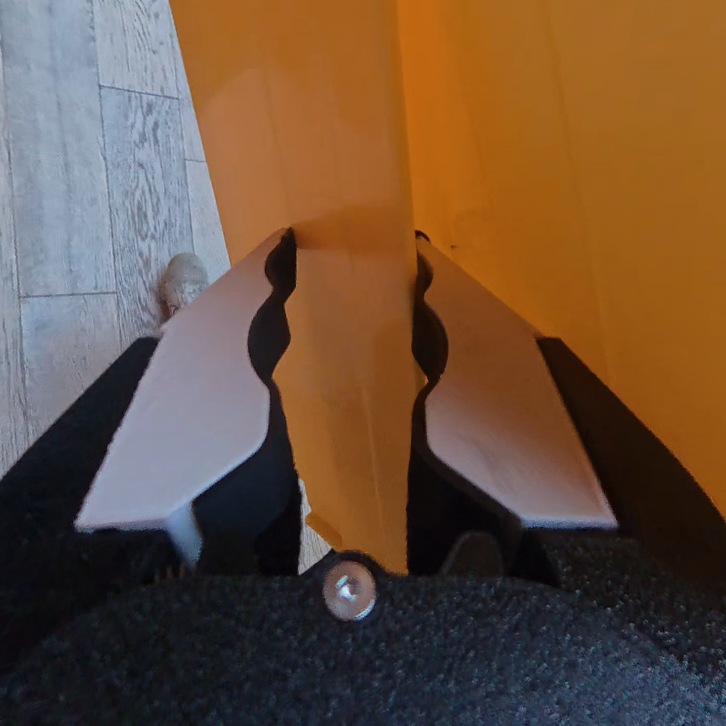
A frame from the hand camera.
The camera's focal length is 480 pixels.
Where along the depth axis is the point at (98, 31), counting from the camera? ~94.7 cm
Report the depth difference of the point at (228, 205) with respect to the point at (133, 375). ~8.9 cm
Is the gap between the camera and the point at (703, 80) smaller than 2.8 cm? nope
Report the depth value at the point at (236, 149). ~15.4 cm
Give the depth of the point at (483, 366) relative to the camera. ~8.9 cm
Is the point at (492, 410) less than 6 cm from the camera? nope
